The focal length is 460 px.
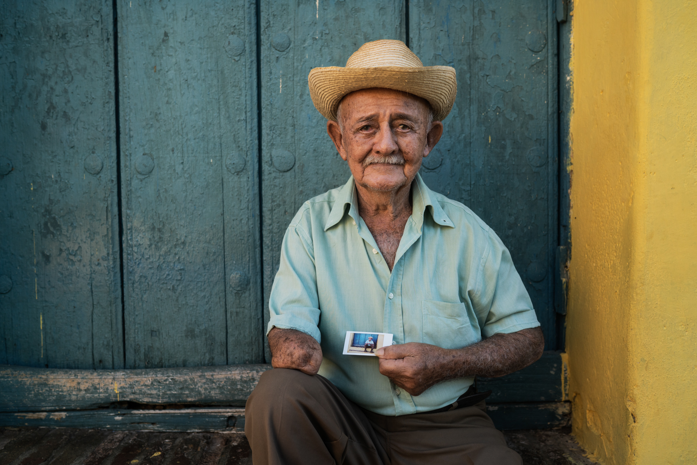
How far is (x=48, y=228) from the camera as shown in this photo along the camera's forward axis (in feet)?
6.81

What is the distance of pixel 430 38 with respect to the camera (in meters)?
2.06

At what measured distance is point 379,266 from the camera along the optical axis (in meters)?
1.61

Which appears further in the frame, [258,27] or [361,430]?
[258,27]

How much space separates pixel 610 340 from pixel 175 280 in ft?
5.95

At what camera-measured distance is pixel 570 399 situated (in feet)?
6.82

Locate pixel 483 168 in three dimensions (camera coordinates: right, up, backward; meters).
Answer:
(0.62, 0.29, -2.11)

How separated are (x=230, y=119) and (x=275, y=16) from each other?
50 cm

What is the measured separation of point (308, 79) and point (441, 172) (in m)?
0.77

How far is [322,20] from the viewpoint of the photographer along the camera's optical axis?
6.76ft

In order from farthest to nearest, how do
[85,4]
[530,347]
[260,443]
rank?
[85,4] > [530,347] > [260,443]

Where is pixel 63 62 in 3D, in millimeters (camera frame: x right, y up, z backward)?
(-1257, 749, -2033)

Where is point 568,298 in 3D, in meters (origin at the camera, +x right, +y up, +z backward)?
(0.98, -0.29, -2.05)

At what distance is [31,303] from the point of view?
6.88 ft

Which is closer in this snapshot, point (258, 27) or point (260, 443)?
point (260, 443)

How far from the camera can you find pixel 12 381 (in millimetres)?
2049

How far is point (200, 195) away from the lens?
2.09 metres

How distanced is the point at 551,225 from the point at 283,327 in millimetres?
1358

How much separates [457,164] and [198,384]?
155 centimetres

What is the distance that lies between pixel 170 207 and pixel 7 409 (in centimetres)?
116

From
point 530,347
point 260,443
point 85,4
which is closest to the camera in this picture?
point 260,443

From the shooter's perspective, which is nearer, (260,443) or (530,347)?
(260,443)

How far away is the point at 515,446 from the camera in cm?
196
